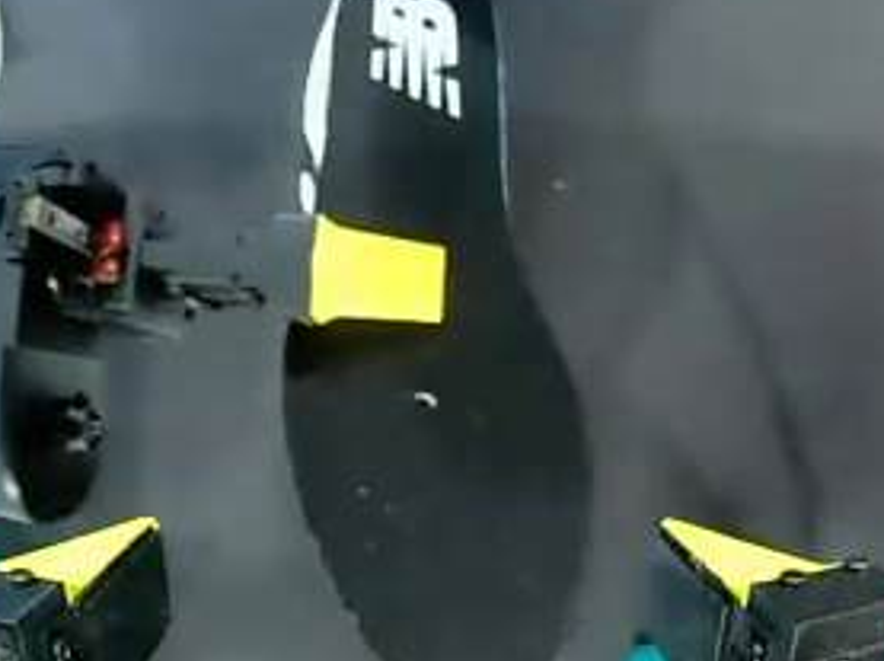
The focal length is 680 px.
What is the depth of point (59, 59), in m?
0.487
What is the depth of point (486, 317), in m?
0.196
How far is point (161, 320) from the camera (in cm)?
19.2
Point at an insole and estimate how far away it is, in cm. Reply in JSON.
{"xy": [432, 435], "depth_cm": 19.0}
